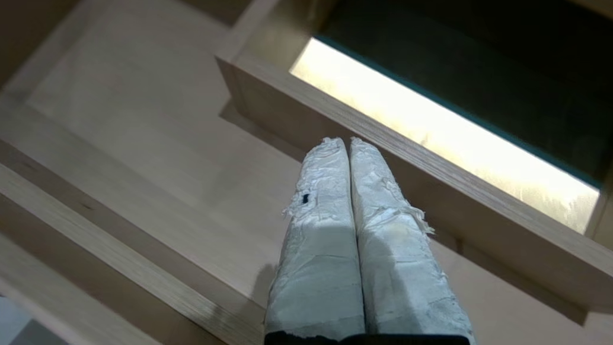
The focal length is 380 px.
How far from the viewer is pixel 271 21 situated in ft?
1.186

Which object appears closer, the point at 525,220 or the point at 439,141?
the point at 525,220

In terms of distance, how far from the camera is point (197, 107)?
1.435ft

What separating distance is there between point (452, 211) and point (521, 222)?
60 mm

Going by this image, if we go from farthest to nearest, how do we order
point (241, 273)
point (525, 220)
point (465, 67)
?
1. point (465, 67)
2. point (241, 273)
3. point (525, 220)

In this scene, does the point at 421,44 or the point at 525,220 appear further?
the point at 421,44

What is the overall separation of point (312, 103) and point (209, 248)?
7.33 inches

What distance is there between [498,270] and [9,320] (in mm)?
491

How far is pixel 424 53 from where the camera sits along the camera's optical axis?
1.619 ft

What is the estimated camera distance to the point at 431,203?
35.1 centimetres

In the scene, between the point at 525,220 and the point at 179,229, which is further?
the point at 179,229

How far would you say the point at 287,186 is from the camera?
413 millimetres

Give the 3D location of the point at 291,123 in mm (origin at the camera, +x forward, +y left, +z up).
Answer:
(369, 15, 47)

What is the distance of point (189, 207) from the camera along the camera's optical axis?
406 millimetres

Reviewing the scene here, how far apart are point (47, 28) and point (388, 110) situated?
0.419 meters

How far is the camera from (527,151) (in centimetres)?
45.4

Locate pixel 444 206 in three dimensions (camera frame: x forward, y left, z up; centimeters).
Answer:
(34.1, -12.2, -3.0)

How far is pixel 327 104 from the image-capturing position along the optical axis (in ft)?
1.045

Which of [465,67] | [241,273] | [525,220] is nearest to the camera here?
[525,220]

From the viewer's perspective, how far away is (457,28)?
50.1 centimetres

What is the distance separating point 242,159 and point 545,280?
324 mm

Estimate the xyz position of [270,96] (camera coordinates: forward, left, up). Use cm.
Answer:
(34.3, 3.2, 6.7)

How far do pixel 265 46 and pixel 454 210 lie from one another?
23.3 cm
